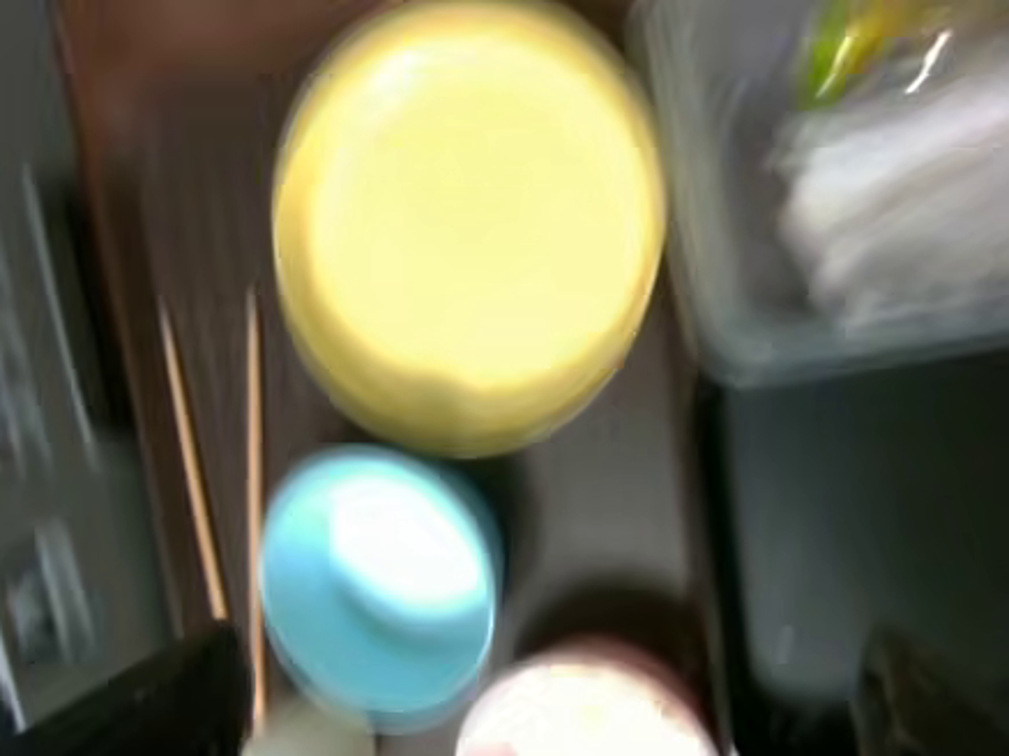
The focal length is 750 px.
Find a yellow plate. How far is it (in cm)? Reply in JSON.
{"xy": [471, 220], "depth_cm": 35.5}
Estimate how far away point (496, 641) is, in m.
0.380
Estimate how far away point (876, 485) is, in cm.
31.7
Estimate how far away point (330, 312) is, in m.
0.380
